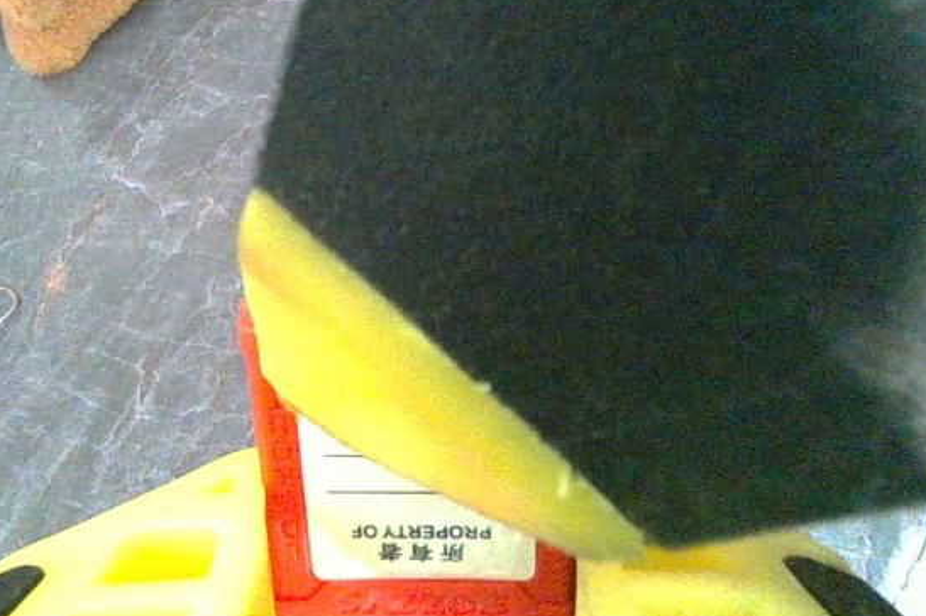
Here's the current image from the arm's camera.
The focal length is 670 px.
Operator: whats the distance gripper tips -> the red key tag at pixel column 413, row 540
In metres, please. Round it.
Robot: 0.02 meters.
